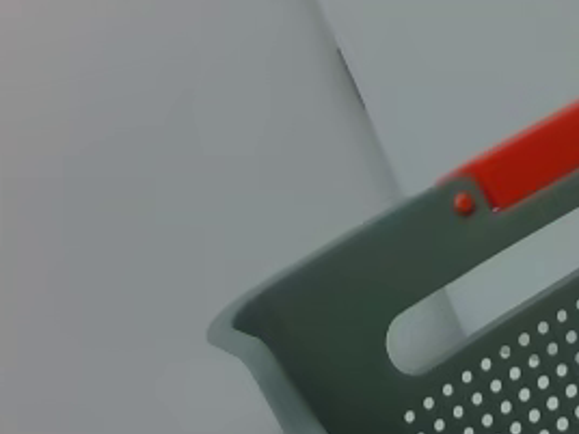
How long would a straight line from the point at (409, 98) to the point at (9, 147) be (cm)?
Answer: 25 cm
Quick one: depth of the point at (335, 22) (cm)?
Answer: 88 cm
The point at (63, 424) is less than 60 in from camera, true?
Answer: Yes
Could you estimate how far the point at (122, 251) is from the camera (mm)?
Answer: 864 mm
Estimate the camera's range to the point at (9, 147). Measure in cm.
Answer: 84 cm
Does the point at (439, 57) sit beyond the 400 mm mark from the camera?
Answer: Yes
